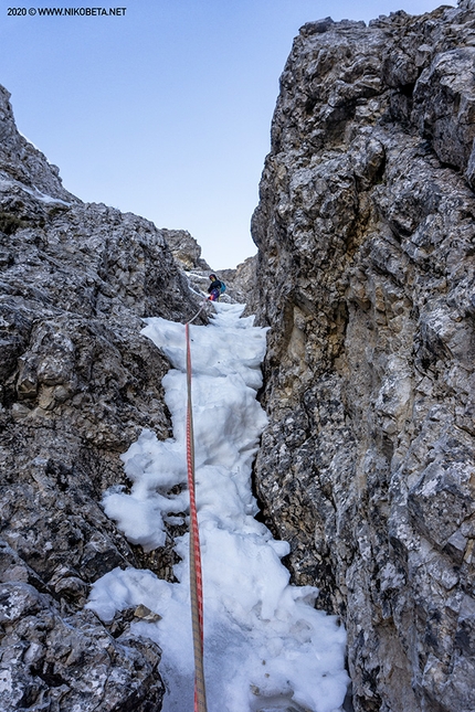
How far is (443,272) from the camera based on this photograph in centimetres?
462

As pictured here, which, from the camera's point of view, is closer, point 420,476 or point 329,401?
point 420,476

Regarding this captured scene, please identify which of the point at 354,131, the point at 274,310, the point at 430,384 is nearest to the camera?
the point at 430,384

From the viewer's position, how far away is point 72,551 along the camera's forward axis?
489 cm

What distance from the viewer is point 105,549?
5062 millimetres

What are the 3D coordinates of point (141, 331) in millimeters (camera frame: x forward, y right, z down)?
(9750, -2370, -603)

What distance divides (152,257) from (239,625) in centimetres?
1089

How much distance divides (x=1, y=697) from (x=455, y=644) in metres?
3.37

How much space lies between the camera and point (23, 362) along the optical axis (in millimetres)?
6422

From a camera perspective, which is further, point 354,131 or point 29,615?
point 354,131

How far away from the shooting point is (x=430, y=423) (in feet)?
13.3

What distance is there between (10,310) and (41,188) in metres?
10.2

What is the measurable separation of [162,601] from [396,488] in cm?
325

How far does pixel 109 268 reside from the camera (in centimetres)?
1171

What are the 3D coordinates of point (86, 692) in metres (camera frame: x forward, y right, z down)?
(3.05, -1.17, 2.62)

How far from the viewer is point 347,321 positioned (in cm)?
771

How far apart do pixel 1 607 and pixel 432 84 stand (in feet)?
25.3

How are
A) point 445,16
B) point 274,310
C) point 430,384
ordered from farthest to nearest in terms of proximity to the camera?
point 274,310 → point 445,16 → point 430,384

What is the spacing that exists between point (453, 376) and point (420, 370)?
0.64 metres

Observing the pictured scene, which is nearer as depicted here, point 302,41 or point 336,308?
point 336,308

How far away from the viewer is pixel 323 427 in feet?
23.8

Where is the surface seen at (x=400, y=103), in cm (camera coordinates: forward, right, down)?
(684, 283, -440)

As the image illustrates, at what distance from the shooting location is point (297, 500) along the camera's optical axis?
22.3 ft
